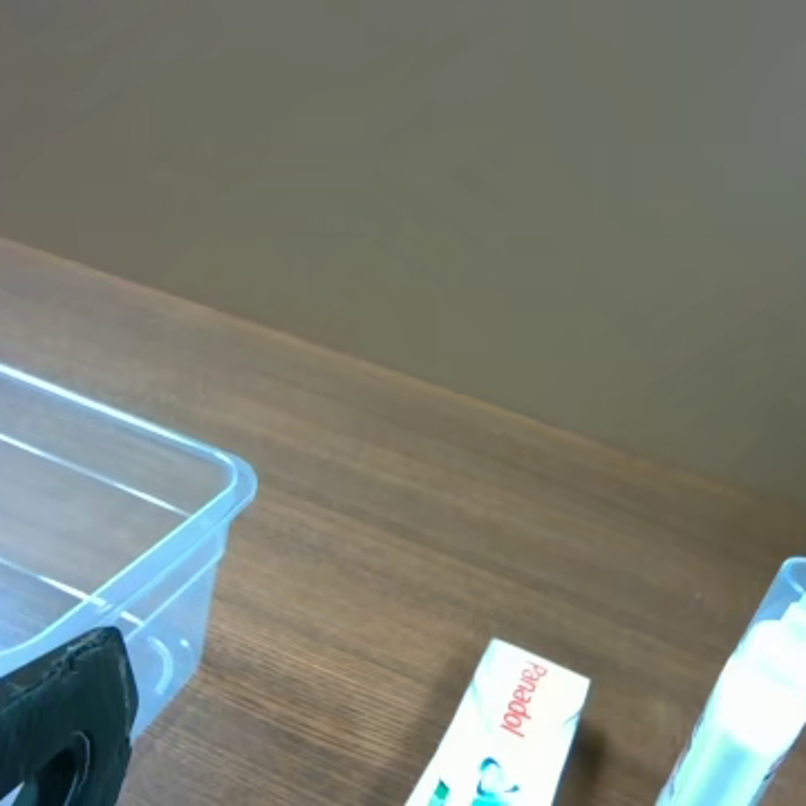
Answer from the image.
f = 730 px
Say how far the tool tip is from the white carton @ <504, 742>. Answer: about 223 millimetres
